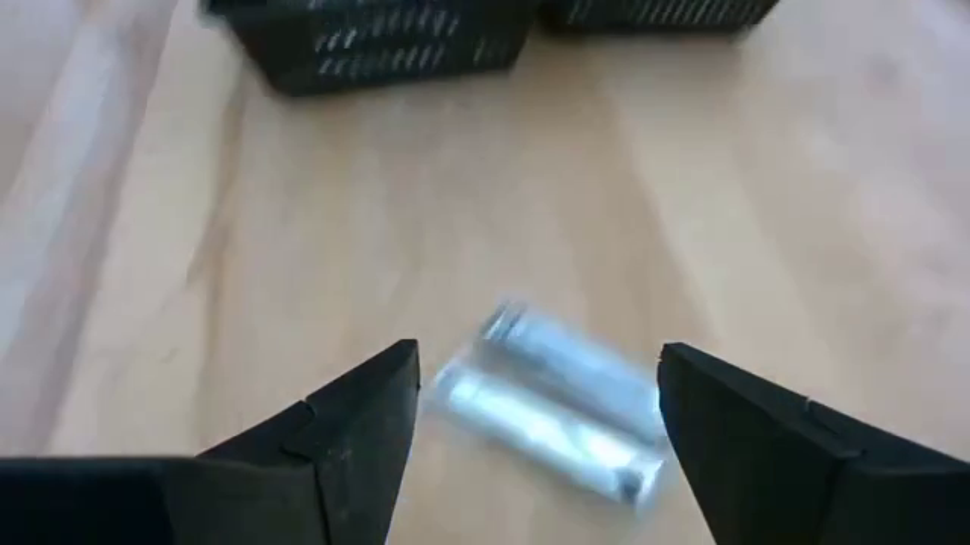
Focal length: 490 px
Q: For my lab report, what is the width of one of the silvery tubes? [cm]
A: 4.9 cm
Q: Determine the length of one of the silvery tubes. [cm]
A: 7.9 cm
